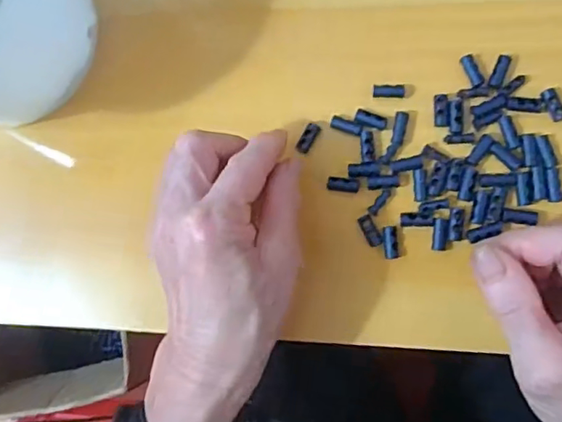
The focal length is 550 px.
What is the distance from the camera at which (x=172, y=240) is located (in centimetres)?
25.4

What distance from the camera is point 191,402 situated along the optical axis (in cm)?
26.5

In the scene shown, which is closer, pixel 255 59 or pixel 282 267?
pixel 282 267

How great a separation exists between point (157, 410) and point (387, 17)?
0.250m

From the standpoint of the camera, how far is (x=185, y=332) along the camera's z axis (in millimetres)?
268

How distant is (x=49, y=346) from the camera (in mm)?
795

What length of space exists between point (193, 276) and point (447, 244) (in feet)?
0.463

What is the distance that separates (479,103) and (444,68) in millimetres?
29

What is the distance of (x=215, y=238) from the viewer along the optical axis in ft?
0.808

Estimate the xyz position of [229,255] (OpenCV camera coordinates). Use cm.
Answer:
(-2.3, 1.9, 24.9)

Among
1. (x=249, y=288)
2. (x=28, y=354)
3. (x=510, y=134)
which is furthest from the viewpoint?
(x=28, y=354)

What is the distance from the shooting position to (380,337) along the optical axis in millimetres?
311

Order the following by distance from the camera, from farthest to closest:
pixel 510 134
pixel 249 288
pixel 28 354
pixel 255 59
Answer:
pixel 28 354
pixel 255 59
pixel 510 134
pixel 249 288

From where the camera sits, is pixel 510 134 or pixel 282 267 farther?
pixel 510 134

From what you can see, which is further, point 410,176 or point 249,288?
point 410,176

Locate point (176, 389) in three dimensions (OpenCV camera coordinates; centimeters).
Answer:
(-5.0, 8.5, 27.3)

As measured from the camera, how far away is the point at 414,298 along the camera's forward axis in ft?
1.014

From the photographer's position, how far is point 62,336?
0.806 m

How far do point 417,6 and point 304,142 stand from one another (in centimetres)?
10.6

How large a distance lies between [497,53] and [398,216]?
0.356 ft

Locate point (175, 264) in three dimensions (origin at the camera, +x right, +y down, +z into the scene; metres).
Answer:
(-0.048, 0.024, 0.257)

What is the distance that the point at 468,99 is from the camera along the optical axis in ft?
0.998

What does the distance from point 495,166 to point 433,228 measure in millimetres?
49
